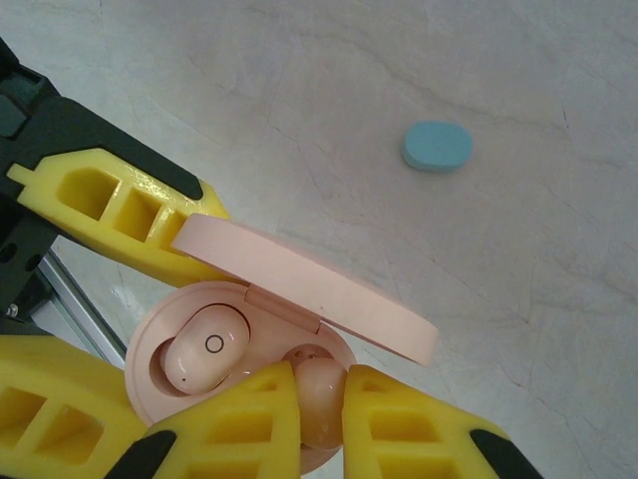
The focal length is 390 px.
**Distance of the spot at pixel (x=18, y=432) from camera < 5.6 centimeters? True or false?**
False

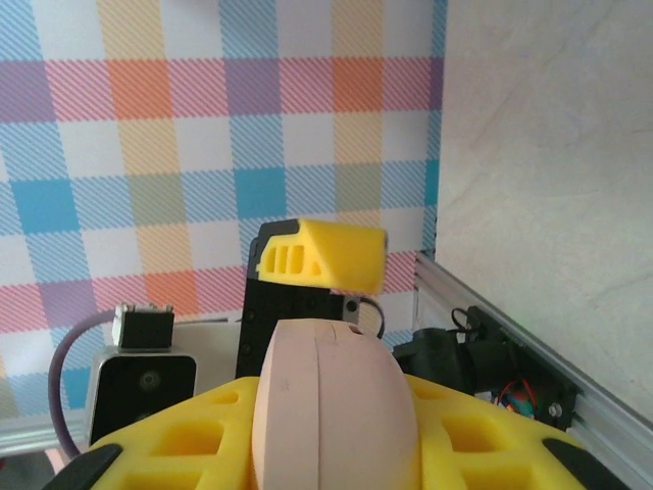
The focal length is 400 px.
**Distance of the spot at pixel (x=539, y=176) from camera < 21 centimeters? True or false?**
False

